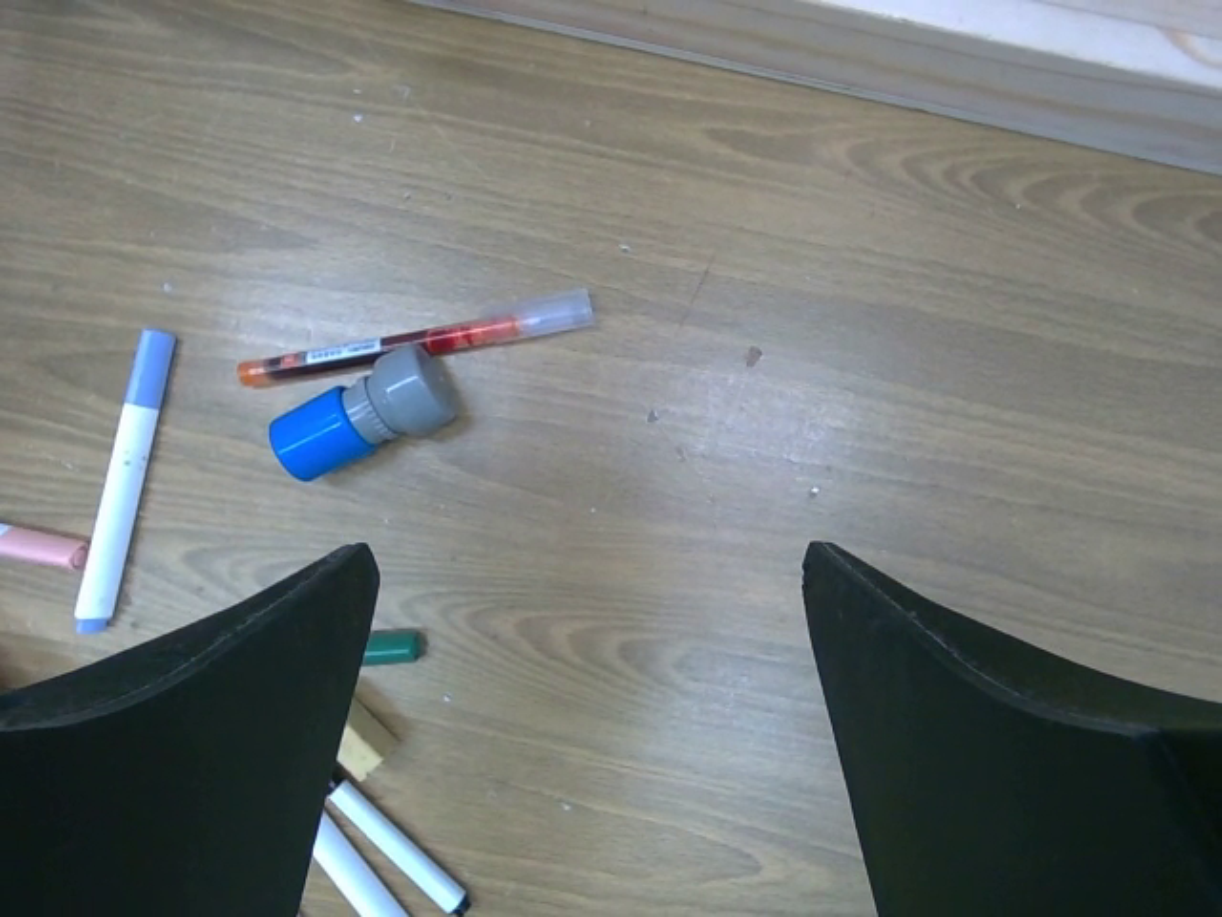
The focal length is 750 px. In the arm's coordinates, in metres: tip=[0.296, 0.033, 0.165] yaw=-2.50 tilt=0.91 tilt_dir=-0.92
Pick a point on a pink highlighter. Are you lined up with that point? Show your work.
Pink highlighter: at (27, 545)
Going straight down, the gripper lands at: (606, 524)
Gap right in the image: about -0.231 m
Gap up in the image: about -0.005 m
Image right, in the arm's axes = (cos(yaw), sin(yaw)) = (cos(-2.50), sin(-2.50)) = (-0.801, -0.598)
Image up, in the arm's axes = (-sin(yaw), cos(yaw)) = (0.598, -0.801)
Move = gap right * image right + gap up * image up = -0.231 * (-0.801, -0.598) + (-0.005) * (0.598, -0.801) = (0.182, 0.142) m
Goal = tip + move = (0.296, 0.033) + (0.182, 0.142) = (0.478, 0.175) m
Distance to move = sqrt(0.182^2 + 0.142^2) = 0.231 m
Lined up (within 0.02 m)? 0.231 >= 0.02, so no
